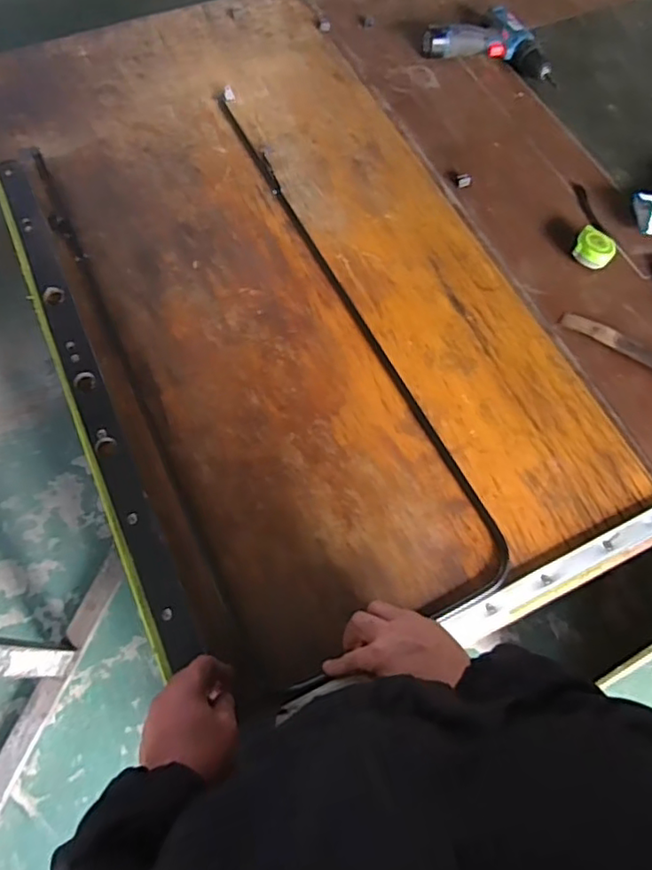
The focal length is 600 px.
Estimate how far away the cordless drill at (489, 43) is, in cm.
109.4
